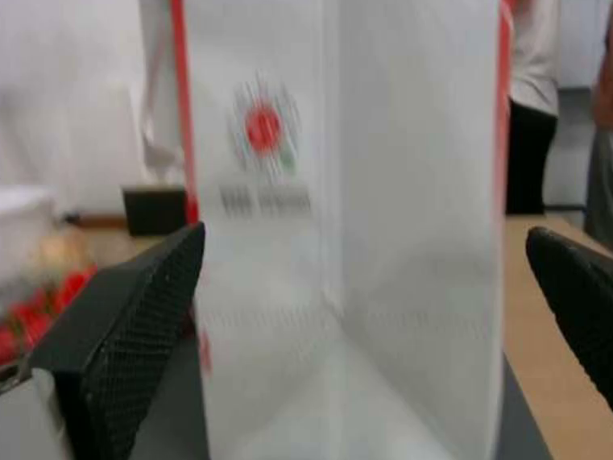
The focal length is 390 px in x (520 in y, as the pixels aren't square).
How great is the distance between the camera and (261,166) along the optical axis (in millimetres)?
234

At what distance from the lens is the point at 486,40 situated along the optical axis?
0.634ft

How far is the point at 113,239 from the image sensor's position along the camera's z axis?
2.720 ft

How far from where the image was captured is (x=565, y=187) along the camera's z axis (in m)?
2.448

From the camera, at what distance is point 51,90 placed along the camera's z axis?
889 millimetres

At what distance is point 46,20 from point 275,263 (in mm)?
890

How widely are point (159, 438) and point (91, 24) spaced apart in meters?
0.751

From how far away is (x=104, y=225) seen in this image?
887 millimetres

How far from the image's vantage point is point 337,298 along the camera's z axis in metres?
0.244

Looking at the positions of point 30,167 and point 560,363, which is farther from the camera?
point 30,167

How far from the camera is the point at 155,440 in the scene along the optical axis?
345mm

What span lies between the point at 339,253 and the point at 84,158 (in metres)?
0.829

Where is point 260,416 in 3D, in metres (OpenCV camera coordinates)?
(-0.031, 0.095, 0.269)

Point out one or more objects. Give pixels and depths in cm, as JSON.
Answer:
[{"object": "bag", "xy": [345, 209], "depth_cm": 23.2}]

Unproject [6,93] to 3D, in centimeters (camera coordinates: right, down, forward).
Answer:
(-67.4, -23.2, 91.1)

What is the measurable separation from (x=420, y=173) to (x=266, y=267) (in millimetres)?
103

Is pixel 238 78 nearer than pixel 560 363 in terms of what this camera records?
Yes

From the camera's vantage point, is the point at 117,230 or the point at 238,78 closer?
the point at 238,78
